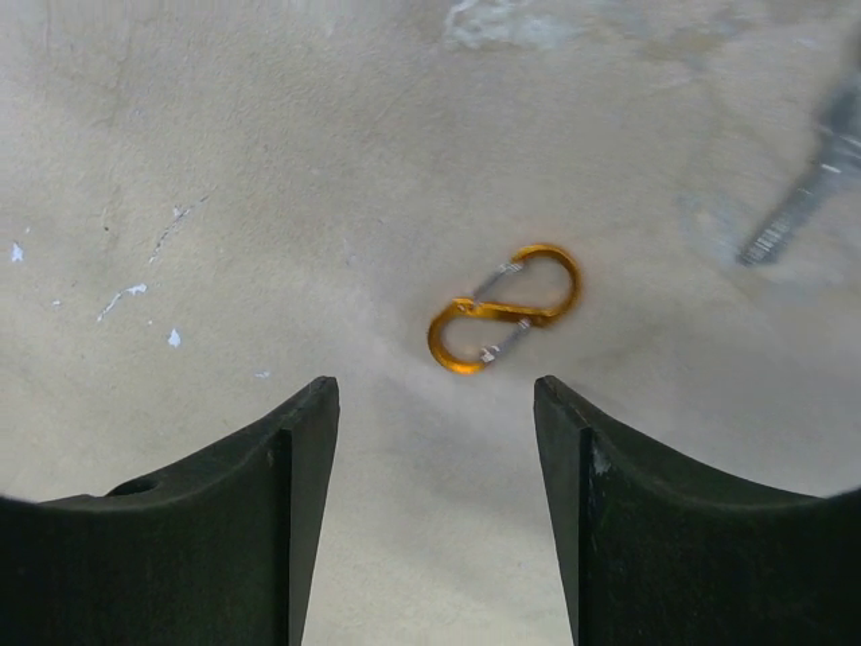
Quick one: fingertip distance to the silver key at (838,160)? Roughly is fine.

11 centimetres

